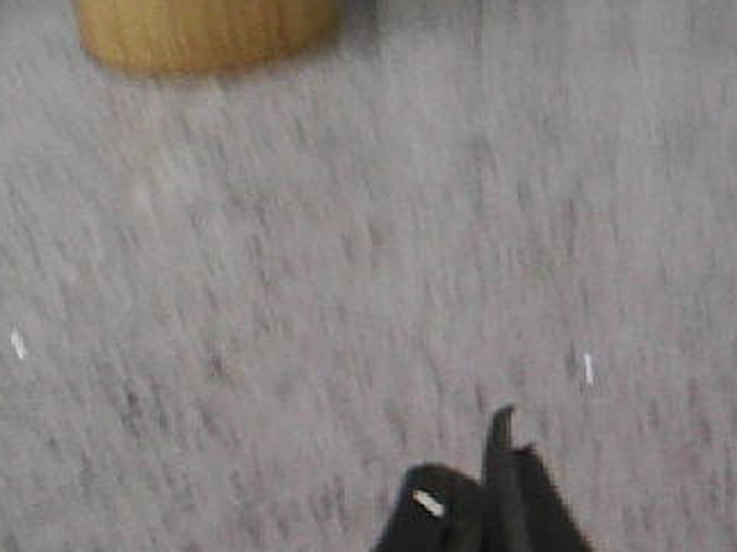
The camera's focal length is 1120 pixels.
> What depth would a depth sensor at the camera report for pixel 713,448 in centimeters? Return JSON.
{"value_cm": 19.9}
> Check whether the distance from the camera to pixel 94,537 is below 33 cm. Return JSON.
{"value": true}
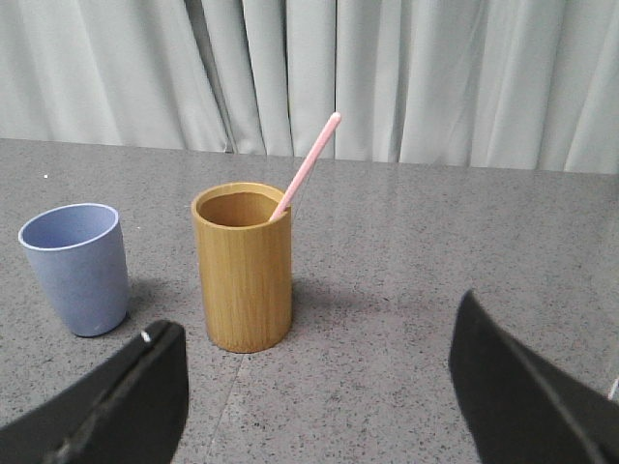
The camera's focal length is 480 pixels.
> What depth would a depth sensor at the camera report for pixel 540,441 in centimeters? Return JSON.
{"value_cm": 7.5}
> Check whether the distance from the camera to pixel 523,83 is below 140 cm. Return JSON.
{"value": true}
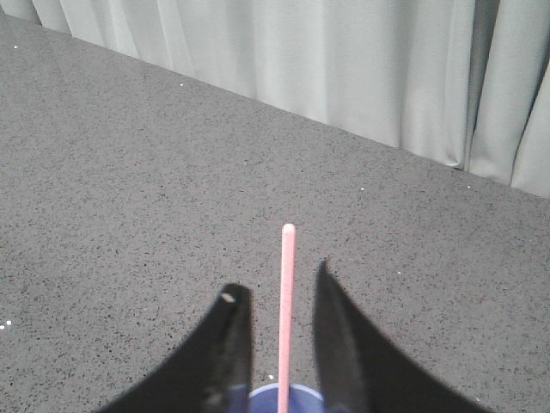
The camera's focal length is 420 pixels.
> What depth would a depth sensor at the camera report for pixel 100,199 in centimeters? Return JSON.
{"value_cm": 54.5}
> Check whether the distance from the camera to pixel 174,84 is below 110 cm. Return JSON.
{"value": true}
